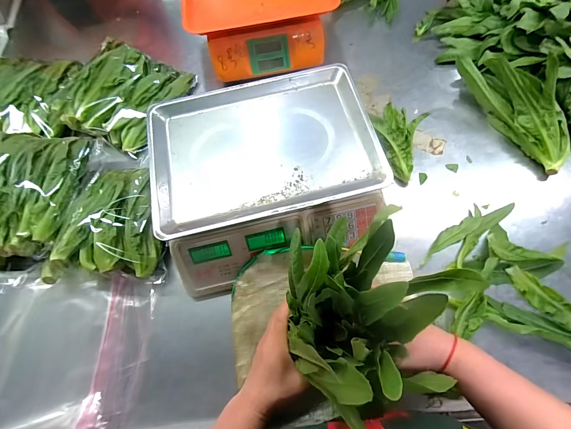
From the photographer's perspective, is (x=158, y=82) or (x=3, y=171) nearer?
(x=3, y=171)

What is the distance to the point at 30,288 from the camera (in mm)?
502

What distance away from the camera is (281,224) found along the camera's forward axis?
44.4 cm

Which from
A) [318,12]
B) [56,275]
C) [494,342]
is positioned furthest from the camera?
[318,12]

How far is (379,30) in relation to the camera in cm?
68.2

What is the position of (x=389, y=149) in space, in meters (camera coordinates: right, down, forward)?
(0.189, -0.118, 0.531)

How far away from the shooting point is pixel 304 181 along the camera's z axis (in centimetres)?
44.1

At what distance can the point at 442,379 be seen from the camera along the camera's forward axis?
270 mm

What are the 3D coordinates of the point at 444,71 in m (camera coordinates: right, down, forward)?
(0.341, -0.307, 0.627)

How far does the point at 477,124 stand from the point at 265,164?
0.443 m

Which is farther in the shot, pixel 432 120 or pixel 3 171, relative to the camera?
pixel 432 120

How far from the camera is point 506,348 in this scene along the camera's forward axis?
1.398ft

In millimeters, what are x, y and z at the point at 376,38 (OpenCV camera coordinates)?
(209, -402, 677)

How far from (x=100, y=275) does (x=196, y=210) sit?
0.187 meters

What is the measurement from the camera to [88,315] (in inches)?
19.44

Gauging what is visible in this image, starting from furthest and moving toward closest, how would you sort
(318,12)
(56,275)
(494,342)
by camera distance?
(318,12)
(56,275)
(494,342)

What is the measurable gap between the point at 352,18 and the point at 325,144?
0.431 meters

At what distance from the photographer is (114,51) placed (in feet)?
2.067

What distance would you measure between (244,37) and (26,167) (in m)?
0.443

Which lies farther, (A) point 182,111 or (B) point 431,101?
(B) point 431,101

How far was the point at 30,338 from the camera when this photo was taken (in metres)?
0.496

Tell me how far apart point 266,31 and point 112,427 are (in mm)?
704

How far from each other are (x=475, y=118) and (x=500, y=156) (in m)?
0.094
